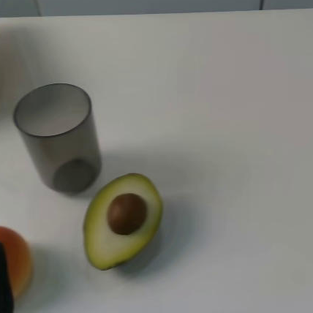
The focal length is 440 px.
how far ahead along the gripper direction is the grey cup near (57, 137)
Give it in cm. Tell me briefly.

Along the tool axis, the grey cup near (57, 137) sits beyond the tool tip by 25.6cm.

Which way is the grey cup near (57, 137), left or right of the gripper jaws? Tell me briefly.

Aligning the TCP with the grey cup near (57, 137) requires a shift to the left.

